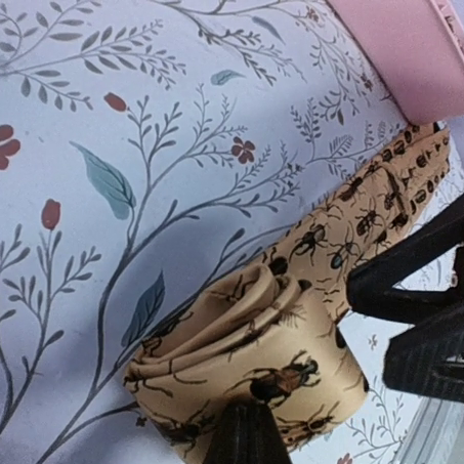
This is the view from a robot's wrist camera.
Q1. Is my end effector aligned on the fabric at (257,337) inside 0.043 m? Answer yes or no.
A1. yes

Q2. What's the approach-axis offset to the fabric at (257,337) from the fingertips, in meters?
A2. About 0.005 m, forward only.

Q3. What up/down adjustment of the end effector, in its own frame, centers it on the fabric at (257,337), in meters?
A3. It's 0.028 m up.

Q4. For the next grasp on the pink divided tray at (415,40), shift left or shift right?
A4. Pretty sure it's right.

